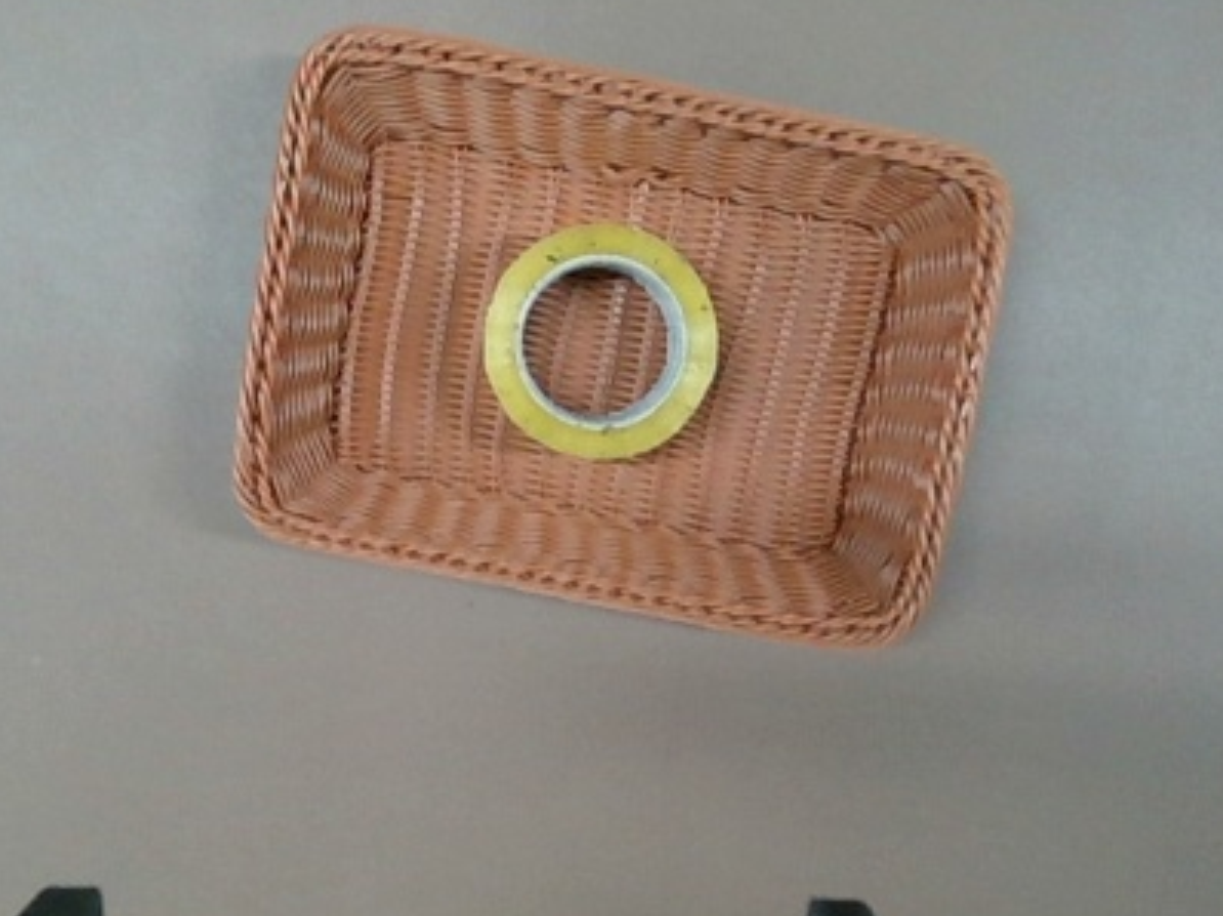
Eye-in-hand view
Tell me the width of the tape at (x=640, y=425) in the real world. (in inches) 4.5 in
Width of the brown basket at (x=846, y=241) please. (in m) 0.344 m
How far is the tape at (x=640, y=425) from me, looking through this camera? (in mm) 582 mm
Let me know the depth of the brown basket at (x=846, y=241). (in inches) 24.2 in
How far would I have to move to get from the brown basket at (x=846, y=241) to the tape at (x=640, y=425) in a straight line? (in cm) 15.1 cm
